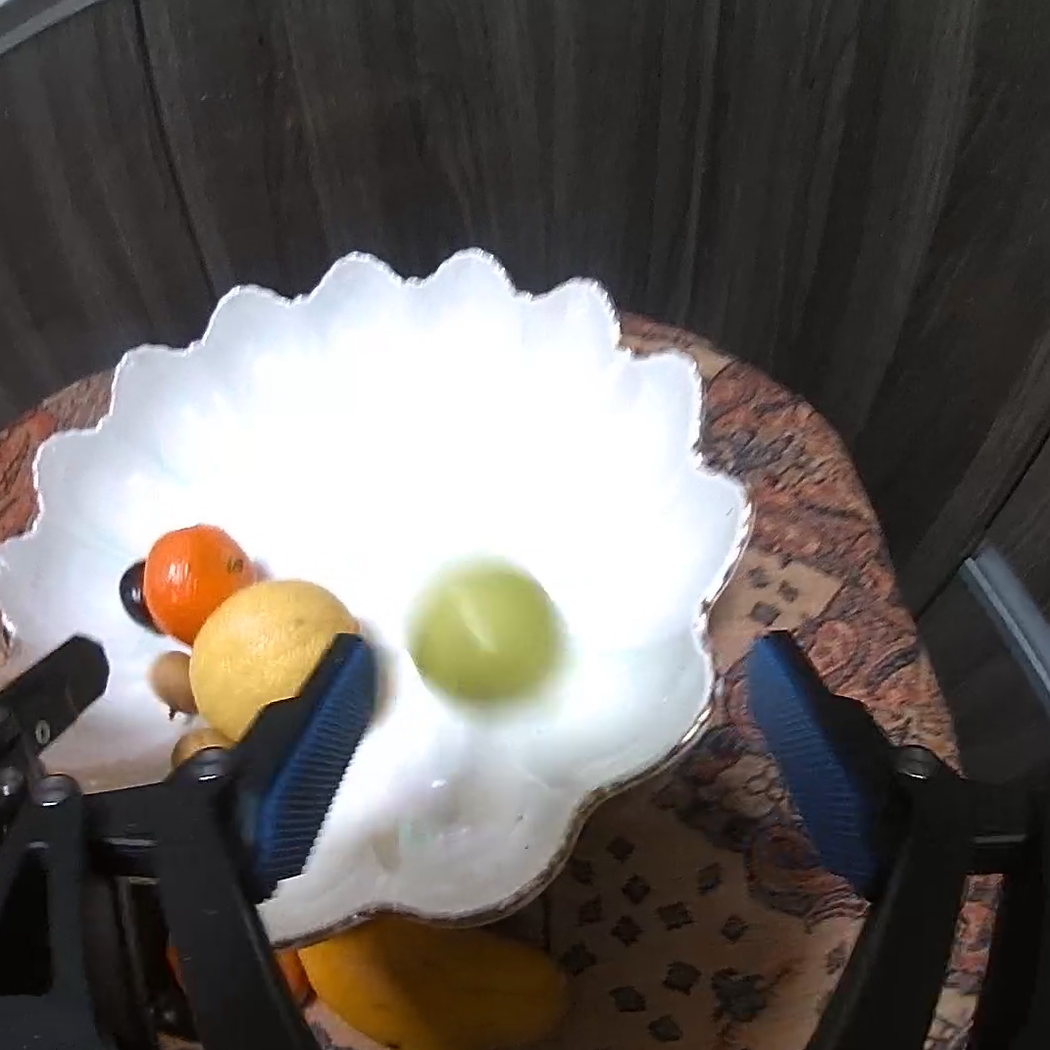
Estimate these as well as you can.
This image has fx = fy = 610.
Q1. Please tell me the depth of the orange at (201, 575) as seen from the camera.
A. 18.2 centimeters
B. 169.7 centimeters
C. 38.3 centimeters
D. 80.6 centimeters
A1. A

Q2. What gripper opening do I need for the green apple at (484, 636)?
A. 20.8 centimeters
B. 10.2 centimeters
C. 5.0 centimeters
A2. C

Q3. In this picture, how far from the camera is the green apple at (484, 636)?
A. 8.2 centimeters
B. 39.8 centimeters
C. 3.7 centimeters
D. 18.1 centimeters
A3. D

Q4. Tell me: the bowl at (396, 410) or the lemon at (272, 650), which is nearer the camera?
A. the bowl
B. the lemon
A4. B

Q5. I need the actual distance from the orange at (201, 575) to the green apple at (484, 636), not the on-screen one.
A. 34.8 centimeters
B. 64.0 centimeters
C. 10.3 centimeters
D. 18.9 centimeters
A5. C

